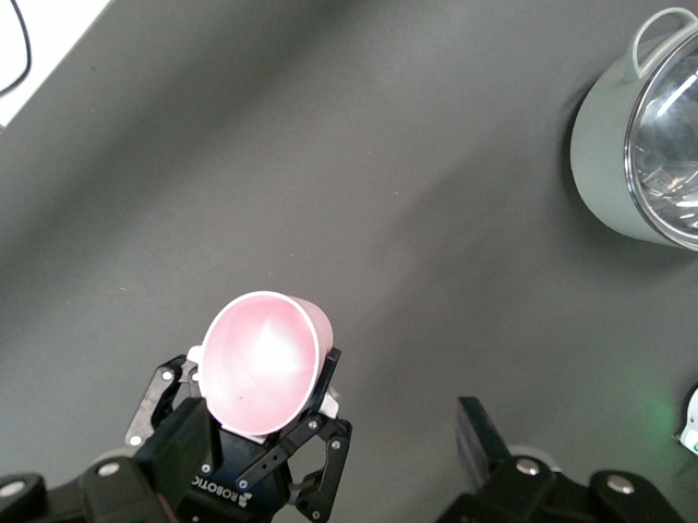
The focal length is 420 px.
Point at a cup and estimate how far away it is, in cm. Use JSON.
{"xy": [263, 363], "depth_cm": 28.9}
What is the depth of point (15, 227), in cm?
57.1
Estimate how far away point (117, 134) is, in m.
0.543
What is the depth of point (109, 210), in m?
0.566
